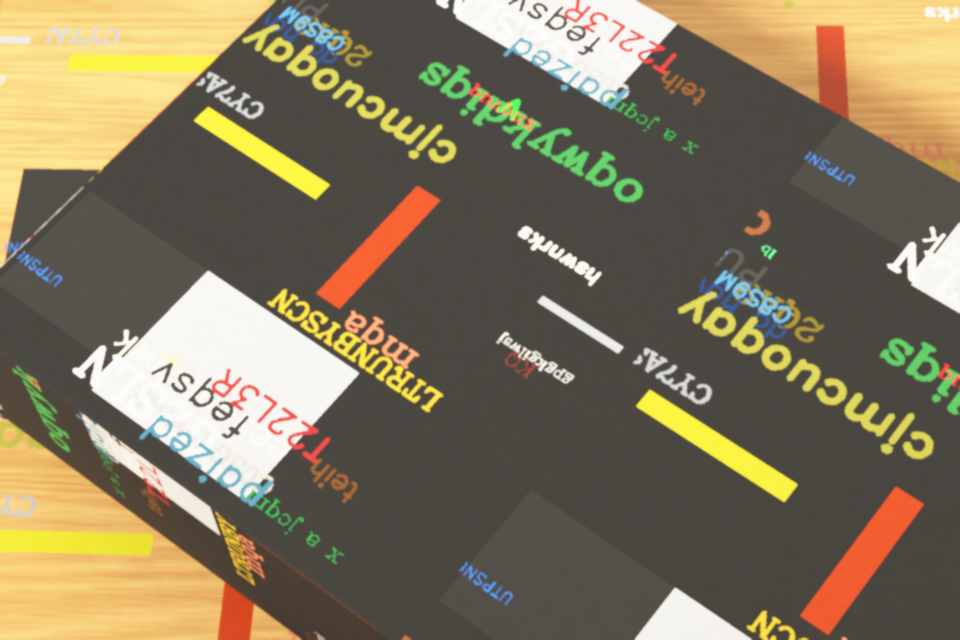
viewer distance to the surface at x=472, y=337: 21 inches
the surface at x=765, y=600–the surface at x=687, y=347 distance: 3 inches
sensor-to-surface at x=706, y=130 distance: 22 inches
